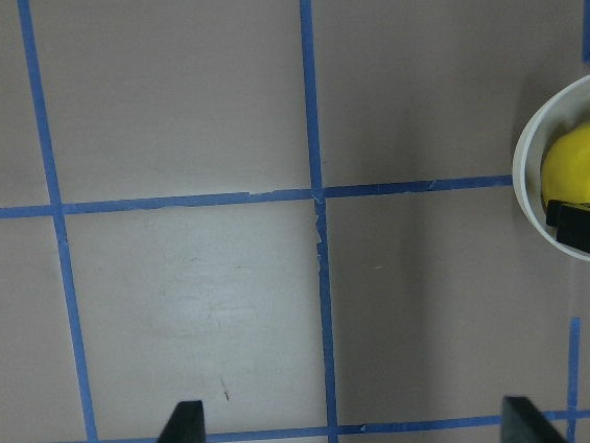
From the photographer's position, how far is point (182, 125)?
43.4cm

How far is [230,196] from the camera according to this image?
17.43 inches

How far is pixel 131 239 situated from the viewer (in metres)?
0.451

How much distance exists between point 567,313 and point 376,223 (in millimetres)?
206

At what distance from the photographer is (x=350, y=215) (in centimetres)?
44.3

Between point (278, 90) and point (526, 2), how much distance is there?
0.738ft

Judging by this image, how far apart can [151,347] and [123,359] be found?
31mm

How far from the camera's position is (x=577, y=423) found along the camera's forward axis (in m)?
0.471

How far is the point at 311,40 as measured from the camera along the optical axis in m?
0.420

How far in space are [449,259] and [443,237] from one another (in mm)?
22

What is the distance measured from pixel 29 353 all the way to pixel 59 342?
0.032 m

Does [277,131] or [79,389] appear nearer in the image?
[277,131]

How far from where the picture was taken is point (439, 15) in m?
0.414

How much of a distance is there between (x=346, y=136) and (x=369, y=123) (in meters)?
0.023

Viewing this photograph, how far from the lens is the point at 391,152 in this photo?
17.06 inches

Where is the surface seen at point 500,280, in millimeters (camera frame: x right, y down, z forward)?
(194, 56, 450)

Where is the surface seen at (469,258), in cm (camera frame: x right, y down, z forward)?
(16.3, 3.5, 44.7)

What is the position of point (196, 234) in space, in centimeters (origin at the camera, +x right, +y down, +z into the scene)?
(-9.0, 1.2, 44.9)

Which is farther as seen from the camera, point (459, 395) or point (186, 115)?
point (459, 395)

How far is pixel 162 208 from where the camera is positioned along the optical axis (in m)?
0.446

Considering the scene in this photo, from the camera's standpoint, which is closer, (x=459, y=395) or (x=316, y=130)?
(x=316, y=130)
